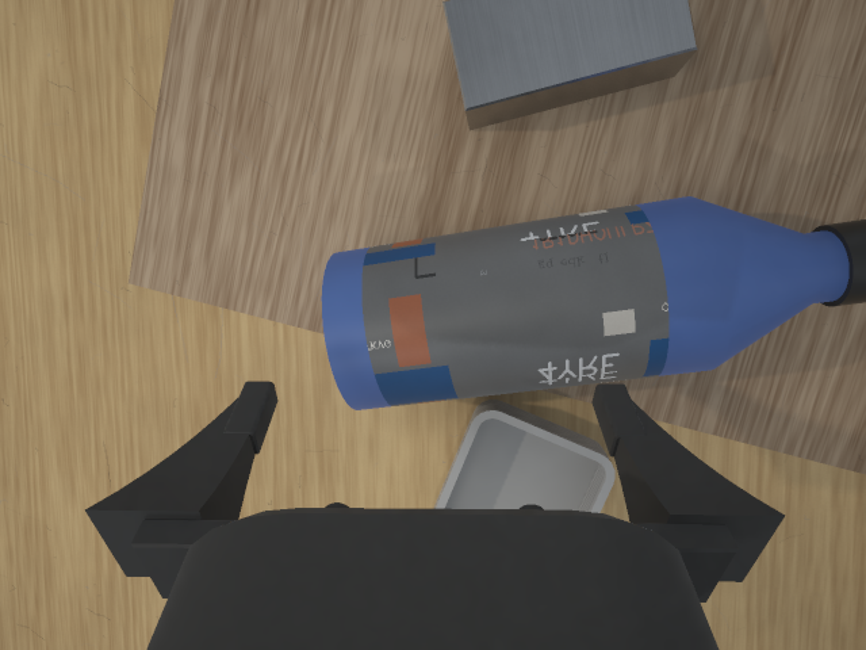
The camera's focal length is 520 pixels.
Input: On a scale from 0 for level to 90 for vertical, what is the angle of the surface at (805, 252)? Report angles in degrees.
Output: 36
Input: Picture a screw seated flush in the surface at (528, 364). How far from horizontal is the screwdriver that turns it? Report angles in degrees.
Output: 56
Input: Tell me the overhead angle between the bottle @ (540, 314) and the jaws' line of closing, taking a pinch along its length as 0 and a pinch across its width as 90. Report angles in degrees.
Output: 9
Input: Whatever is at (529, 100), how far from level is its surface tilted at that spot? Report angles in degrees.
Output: 89
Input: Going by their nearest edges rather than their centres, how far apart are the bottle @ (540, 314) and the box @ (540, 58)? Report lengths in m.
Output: 0.048
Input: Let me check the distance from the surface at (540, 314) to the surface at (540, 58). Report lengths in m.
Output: 0.103
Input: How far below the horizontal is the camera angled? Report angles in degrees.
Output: 81
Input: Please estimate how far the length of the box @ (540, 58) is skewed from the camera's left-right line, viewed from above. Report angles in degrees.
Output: 12
